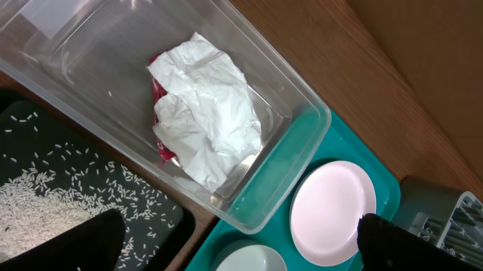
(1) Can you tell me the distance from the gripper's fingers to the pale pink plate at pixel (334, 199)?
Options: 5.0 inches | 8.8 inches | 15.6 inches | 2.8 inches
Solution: 15.6 inches
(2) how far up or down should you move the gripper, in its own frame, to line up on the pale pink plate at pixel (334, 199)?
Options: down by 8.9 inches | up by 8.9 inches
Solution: down by 8.9 inches
